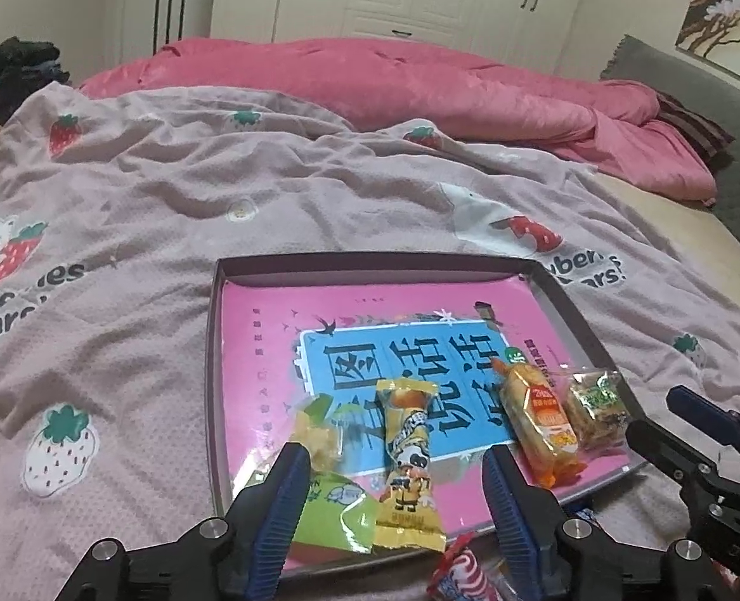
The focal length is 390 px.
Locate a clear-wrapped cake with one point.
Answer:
[594,409]

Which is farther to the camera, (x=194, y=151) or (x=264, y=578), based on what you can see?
(x=194, y=151)

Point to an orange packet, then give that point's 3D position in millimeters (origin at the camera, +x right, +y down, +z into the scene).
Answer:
(537,418), at (109, 75, 229)

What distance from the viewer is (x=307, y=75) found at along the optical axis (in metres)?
0.597

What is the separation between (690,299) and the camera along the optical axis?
0.414 metres

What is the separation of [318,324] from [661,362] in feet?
1.142

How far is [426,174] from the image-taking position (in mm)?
471

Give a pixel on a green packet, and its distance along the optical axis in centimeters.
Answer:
(331, 504), 16.7 centimeters

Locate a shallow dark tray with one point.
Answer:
[212, 361]

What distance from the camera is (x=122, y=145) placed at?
1.340ft

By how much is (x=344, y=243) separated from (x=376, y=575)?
0.919ft

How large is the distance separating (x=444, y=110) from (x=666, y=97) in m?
1.363

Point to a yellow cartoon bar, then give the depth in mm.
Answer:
(408, 463), 183 mm

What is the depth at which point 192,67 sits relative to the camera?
2.044ft

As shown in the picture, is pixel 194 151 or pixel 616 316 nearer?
pixel 616 316

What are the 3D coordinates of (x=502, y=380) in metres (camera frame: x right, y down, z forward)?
(0.097, 0.057, 0.272)

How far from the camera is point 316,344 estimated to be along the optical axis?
0.911 feet

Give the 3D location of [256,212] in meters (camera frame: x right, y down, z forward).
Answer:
(-0.115, -0.091, 0.379)

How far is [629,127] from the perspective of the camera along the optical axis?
106.6cm

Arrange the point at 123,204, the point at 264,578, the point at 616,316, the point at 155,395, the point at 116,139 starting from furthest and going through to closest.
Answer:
the point at 116,139 > the point at 616,316 > the point at 123,204 > the point at 155,395 > the point at 264,578

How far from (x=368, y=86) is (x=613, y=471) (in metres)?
0.665

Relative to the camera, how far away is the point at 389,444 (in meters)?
0.210
